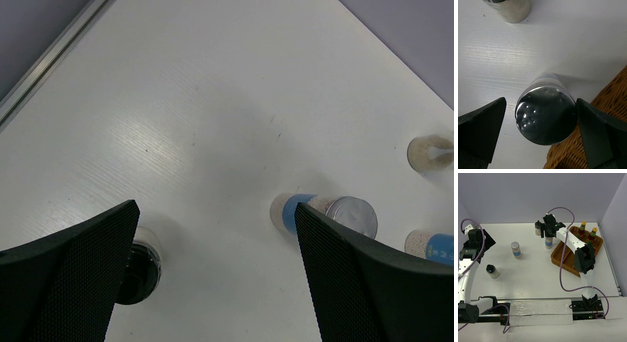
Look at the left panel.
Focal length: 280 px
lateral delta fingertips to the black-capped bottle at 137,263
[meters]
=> Left 0.075 m.
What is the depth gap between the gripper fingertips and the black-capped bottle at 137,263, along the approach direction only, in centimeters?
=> Approximately 1.4 cm.
